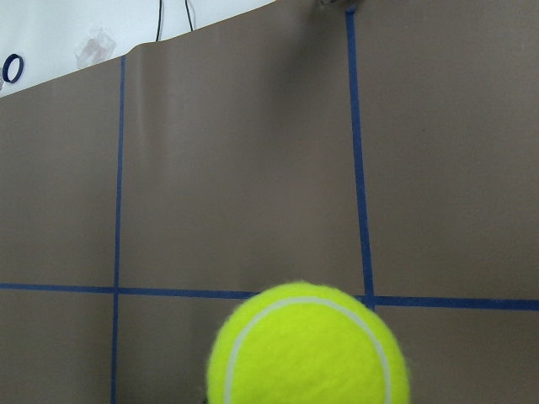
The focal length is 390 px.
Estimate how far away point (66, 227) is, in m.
0.712
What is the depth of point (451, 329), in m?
0.407
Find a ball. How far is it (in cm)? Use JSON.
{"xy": [300, 342], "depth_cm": 12.9}
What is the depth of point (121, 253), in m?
0.648
